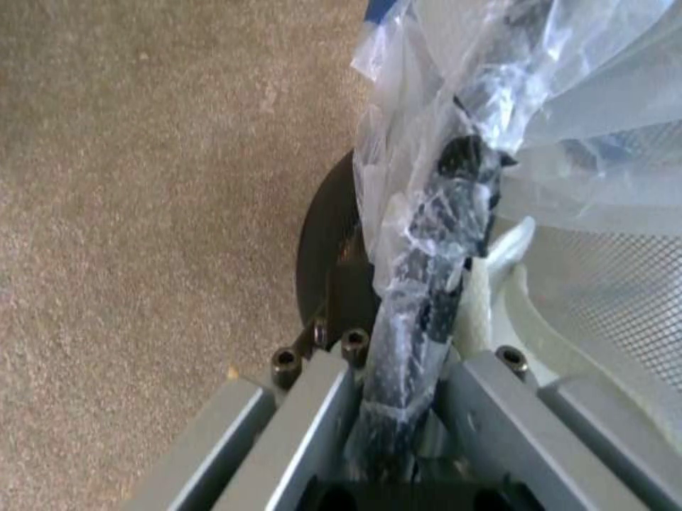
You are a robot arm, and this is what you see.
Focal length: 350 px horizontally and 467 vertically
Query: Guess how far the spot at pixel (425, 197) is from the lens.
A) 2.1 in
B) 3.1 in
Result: B
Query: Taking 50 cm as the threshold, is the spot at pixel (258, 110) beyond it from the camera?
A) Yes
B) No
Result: B
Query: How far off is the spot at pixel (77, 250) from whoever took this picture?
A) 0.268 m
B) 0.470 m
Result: A
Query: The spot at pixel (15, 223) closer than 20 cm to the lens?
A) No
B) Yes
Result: A
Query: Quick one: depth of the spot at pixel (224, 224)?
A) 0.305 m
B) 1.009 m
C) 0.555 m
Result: A
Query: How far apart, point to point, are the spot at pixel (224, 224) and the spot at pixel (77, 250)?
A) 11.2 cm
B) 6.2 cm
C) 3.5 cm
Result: A
